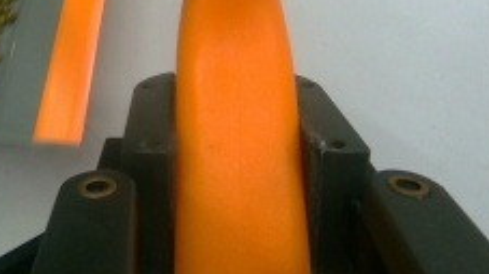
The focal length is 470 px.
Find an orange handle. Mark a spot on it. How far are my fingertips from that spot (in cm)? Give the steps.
Where the fingertips would meet: pixel (219, 113), depth ~ 11.2 cm
Orange handle: pixel (242, 262), depth ~ 7.3 cm
Ahead = object depth - fingertip depth = 7.3 - 11.2 = -3.9 cm
Right of the fingertips ~ 0.1 cm
Down from the fingertips ~ 2.1 cm
Straight-line distance = sqrt(ahead**2 + right**2 + down**2) = sqrt((-3.9)**2 + 0.1**2 + 2.1**2) = 4.4 cm
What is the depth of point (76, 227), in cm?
6.2
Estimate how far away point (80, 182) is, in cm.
7.3
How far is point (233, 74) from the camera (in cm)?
8.9
